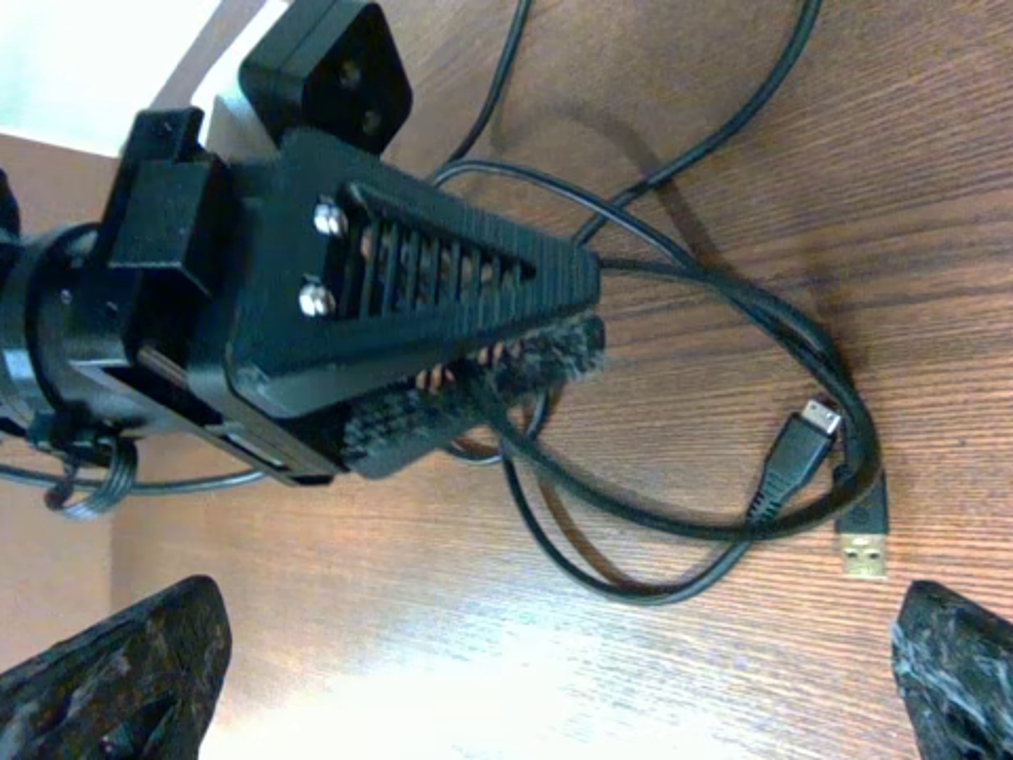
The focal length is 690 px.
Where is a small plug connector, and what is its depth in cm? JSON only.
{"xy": [803, 446], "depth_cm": 21.5}
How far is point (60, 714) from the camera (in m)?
0.07
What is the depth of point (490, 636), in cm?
33.4
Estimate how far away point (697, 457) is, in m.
0.25
